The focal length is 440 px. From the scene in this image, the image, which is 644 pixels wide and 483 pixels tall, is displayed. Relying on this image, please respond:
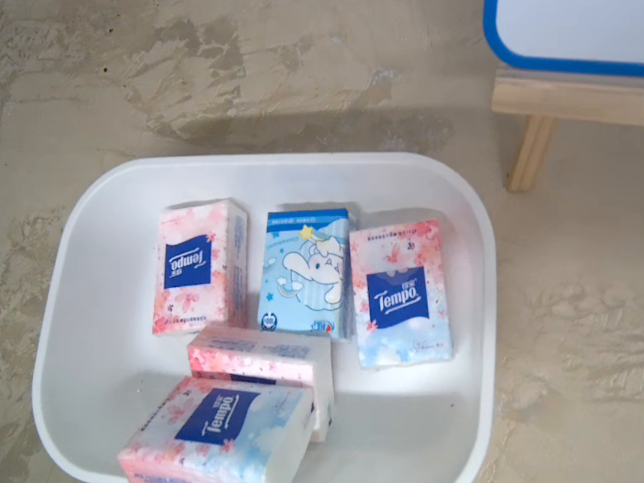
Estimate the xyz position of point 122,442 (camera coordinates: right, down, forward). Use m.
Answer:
(-0.112, 0.109, 0.267)

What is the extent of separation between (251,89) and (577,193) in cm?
24.1

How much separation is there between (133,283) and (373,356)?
179 millimetres

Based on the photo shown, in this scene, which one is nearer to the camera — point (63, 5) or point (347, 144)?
point (347, 144)

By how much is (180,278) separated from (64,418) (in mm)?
94

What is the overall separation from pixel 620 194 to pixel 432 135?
0.12 metres

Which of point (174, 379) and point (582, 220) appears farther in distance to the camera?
point (174, 379)

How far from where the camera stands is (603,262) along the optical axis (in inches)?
9.25

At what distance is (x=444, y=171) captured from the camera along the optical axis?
0.705ft

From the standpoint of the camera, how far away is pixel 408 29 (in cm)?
31.5

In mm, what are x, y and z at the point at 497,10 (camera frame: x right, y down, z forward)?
(75, -91, 182)

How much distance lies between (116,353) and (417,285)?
0.662ft

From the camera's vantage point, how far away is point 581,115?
0.596ft

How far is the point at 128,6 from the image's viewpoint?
1.355 feet

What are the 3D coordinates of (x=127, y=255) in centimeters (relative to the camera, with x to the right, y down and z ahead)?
(-12.7, 1.0, 31.7)

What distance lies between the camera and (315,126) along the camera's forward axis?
32.2 centimetres

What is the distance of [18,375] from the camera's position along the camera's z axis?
35.5 cm

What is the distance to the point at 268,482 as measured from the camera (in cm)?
19.0

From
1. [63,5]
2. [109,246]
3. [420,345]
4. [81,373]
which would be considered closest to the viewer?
[420,345]

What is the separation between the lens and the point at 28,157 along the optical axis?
0.41 metres

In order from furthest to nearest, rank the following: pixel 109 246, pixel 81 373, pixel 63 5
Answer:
pixel 63 5
pixel 109 246
pixel 81 373

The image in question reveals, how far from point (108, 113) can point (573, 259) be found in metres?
0.37

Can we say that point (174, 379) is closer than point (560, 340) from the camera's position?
No
